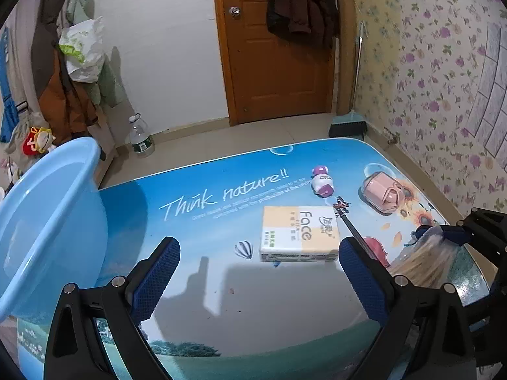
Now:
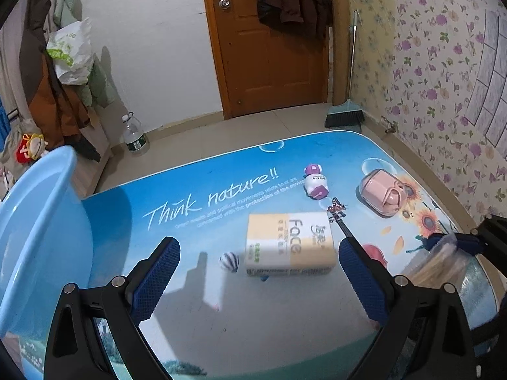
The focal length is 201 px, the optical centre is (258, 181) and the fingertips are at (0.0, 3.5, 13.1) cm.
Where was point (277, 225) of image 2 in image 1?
[290, 215]
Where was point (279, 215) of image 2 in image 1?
[291, 207]
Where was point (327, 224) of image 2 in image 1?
[333, 216]
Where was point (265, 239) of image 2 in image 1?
[278, 227]
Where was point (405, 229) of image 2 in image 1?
[403, 226]
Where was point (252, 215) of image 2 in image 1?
[267, 207]
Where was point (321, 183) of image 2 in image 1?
[328, 182]
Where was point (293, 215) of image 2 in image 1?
[304, 208]
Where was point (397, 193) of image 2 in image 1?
[395, 192]
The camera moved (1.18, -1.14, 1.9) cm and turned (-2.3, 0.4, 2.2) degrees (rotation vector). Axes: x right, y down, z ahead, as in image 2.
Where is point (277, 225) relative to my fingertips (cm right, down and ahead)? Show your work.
In image 1: (290, 215)
Lens distortion: small
With the camera's turn undone = (290, 215) rotated by (2.3, -0.4, -2.2) degrees = (289, 206)
Disparity in y = 206 - 225 = -19 px
Pixels from centre = 206 - 181 = 25 px
Depth = (focal length * move down - pixels from centre * move ahead) / disparity = (201 * (-1.14) - 25 * 1.9) / (-19) = (-229.14 - 47.5) / (-19) = -276.64 / (-19) = 14.6 cm
Right of the camera = (x - centre x) * depth / focal length = (277 - 258) * 14.6 / 201 = 1.4 cm
Down from the camera = (y - centre y) * depth / focal length = (225 - 181) * 14.6 / 201 = 3.2 cm
From the fingertips = (right, down, depth) - fingertips = (1.4, 3.2, 14.6) - (0.0, 3.5, 13.1) = (1.4, -0.3, 1.5) cm
Is that point where the fingertips would close? maybe
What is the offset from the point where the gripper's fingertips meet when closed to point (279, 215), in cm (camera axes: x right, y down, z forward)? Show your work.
In image 1: (291, 207)
Lens distortion: small
With the camera's turn undone = (291, 207) rotated by (2.3, -0.4, -2.2) degrees = (290, 198)
Disparity in y = 198 - 215 = -17 px
Pixels from centre = 198 - 181 = 17 px
Depth = (focal length * move down - pixels from centre * move ahead) / disparity = (201 * (-1.14) - 17 * 1.9) / (-17) = (-229.14 - 32.3) / (-17) = -261.44 / (-17) = 15.4 cm
Right of the camera = (x - centre x) * depth / focal length = (279 - 258) * 15.4 / 201 = 1.6 cm
Down from the camera = (y - centre y) * depth / focal length = (215 - 181) * 15.4 / 201 = 2.6 cm
From the fingertips = (right, down, depth) - fingertips = (1.6, 2.6, 15.4) - (0.0, 3.5, 13.1) = (1.6, -0.9, 2.3) cm
Is that point where the fingertips would close? no
